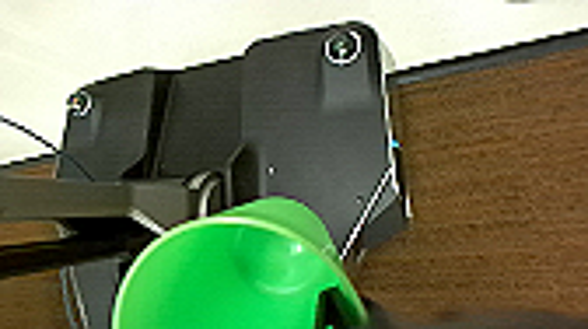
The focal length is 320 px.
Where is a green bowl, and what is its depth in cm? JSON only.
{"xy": [232, 271], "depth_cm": 17.7}
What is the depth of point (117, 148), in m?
0.59
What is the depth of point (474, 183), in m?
0.65
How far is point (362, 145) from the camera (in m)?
0.44
